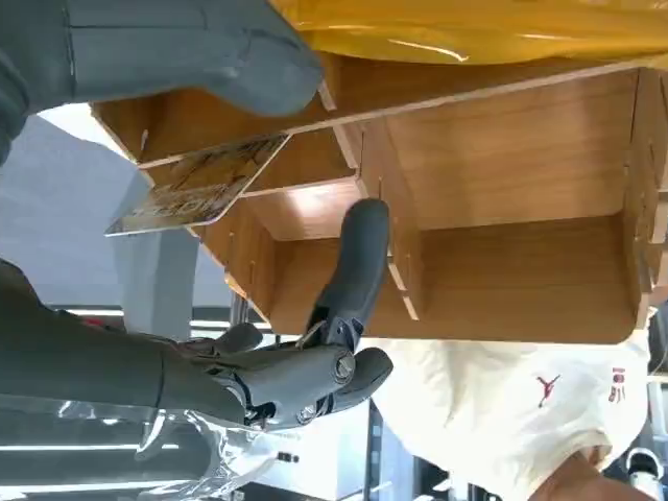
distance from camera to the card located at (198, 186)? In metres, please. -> about 0.158 m
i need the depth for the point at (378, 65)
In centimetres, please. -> about 15.7 cm
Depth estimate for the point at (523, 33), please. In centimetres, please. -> about 12.5 cm
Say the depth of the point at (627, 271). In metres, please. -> about 0.218 m
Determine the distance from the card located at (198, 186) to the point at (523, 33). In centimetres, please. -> about 11.0 cm
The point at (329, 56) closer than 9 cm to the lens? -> no
